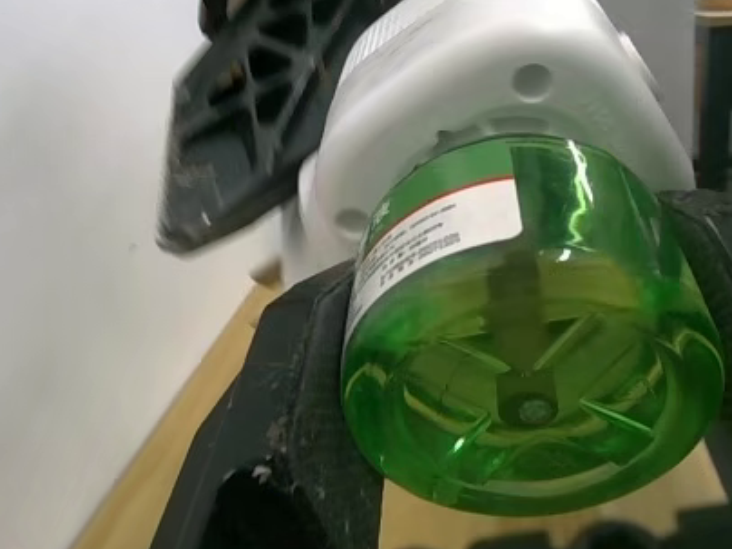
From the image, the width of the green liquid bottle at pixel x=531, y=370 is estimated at 4.0 cm.
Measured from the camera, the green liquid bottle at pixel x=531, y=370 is 8.2 cm away.
